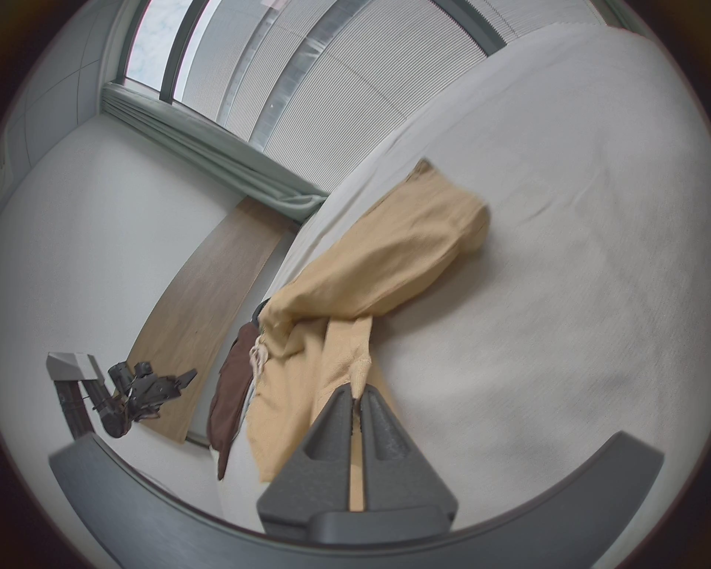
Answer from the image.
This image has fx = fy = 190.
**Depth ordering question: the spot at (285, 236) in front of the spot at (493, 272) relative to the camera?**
No.

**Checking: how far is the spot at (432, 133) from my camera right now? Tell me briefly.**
It's 323 mm away.

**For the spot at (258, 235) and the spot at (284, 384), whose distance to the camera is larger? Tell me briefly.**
The spot at (258, 235).

